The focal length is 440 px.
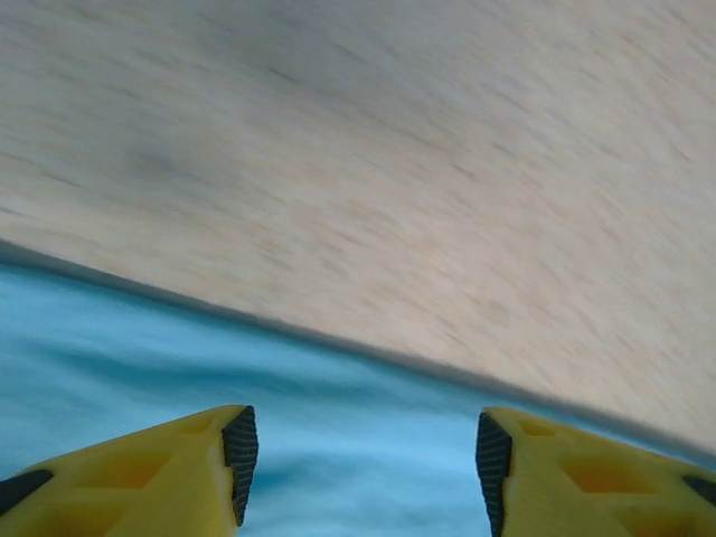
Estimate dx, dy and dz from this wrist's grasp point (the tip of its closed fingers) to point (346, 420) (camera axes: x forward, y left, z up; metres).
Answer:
(0.077, 0.006, -0.025)

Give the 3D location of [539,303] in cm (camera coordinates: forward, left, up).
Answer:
(19.4, -8.1, -1.6)

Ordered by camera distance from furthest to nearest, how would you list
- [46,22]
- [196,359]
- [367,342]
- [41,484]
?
[367,342] > [196,359] > [46,22] > [41,484]

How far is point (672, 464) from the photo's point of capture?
6.5 centimetres

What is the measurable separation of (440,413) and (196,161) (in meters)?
0.138

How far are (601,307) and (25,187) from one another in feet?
0.759

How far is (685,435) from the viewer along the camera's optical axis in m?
0.255

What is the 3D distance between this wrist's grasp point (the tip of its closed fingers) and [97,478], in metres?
0.050

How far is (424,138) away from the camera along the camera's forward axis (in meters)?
0.159

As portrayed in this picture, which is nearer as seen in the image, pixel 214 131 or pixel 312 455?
pixel 214 131

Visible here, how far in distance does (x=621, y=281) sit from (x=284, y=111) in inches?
6.93

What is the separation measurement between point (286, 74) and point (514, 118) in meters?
0.090

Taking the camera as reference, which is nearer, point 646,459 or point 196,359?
point 646,459

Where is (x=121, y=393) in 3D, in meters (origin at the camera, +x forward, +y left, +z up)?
(0.139, 0.076, -0.040)

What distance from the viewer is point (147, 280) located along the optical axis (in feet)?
0.445

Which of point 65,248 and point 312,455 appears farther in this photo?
point 312,455

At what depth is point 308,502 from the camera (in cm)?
17.2

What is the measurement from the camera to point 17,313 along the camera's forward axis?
0.410ft

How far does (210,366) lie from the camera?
147mm

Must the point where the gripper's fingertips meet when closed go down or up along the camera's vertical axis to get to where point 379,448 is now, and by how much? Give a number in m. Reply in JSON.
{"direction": "down", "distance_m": 0.040}

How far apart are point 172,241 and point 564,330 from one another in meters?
0.172

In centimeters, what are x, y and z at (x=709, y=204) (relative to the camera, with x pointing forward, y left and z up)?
(22.1, -18.1, 3.3)

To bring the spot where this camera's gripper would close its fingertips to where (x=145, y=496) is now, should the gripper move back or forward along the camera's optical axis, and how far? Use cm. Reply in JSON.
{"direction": "back", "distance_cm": 3.6}

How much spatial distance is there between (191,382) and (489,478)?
0.102m

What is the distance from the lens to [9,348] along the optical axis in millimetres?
126

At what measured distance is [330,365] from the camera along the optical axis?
0.163 metres

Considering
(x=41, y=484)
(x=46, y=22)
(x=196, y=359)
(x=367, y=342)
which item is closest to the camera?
(x=41, y=484)
